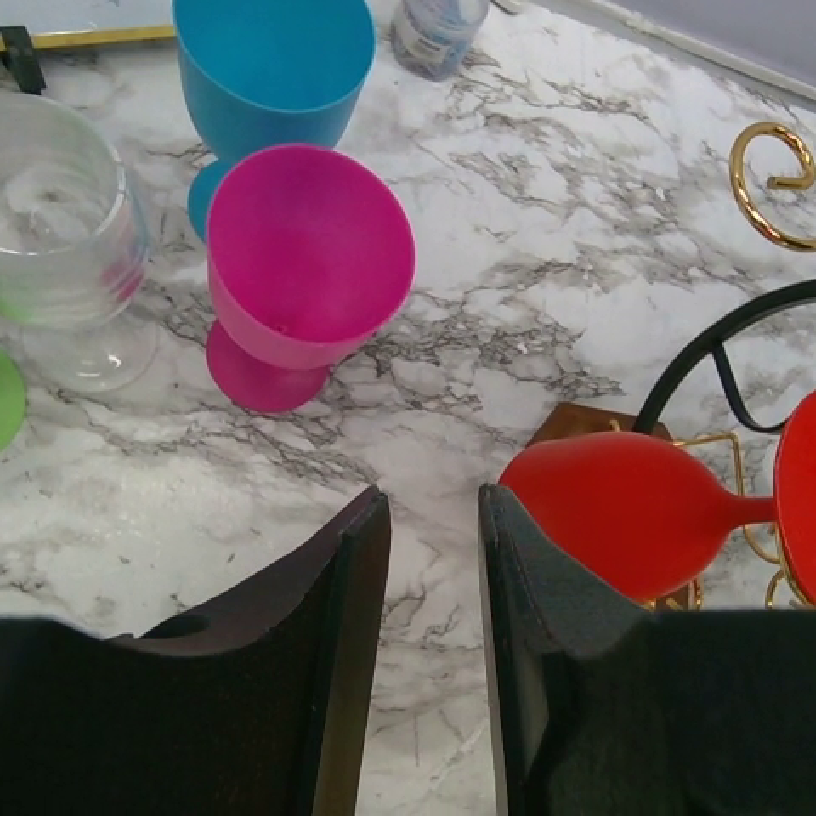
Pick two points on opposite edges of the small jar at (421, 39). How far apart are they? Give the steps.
Actual size ≈ 5.8 cm
Edges: (393, 39), (473, 39)
Apparent size = 473 - 393 = 80 px
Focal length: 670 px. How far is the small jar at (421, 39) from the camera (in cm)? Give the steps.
Distance from the camera = focal length * actual size / apparent size = 670 * 5.8 / 80 = 48.6 cm
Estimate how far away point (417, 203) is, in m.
0.472
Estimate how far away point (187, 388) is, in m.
0.390
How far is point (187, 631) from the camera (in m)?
0.071
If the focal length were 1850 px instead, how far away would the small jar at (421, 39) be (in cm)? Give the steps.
Distance from the camera = focal length * actual size / apparent size = 1850 * 5.8 / 80 = 134.1 cm
